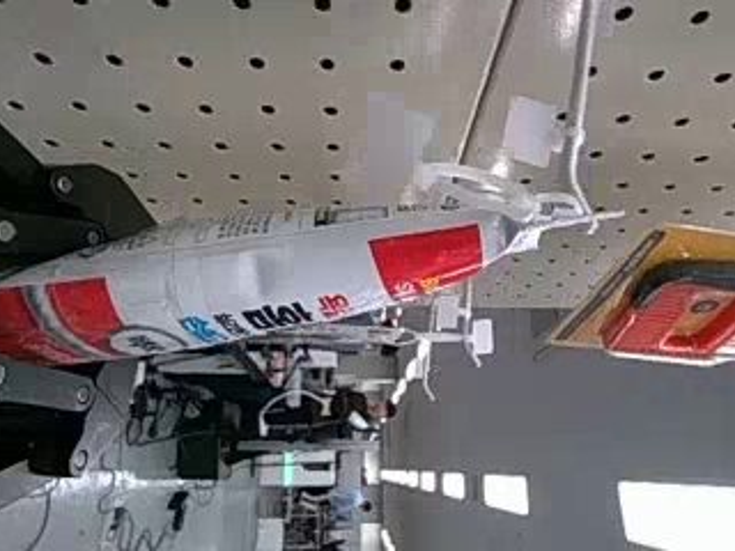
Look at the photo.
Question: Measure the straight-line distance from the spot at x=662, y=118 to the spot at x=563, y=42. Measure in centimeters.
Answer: About 8.1 centimeters apart.

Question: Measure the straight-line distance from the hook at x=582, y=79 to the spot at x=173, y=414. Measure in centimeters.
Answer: About 402.4 centimeters apart.

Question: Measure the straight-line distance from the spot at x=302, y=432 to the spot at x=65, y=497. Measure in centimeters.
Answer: About 200.1 centimeters apart.

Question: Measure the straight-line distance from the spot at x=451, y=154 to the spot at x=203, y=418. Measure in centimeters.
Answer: About 416.6 centimeters apart.

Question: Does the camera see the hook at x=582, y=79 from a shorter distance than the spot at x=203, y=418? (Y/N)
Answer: Y

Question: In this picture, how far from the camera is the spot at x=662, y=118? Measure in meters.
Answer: About 0.239 meters from the camera.

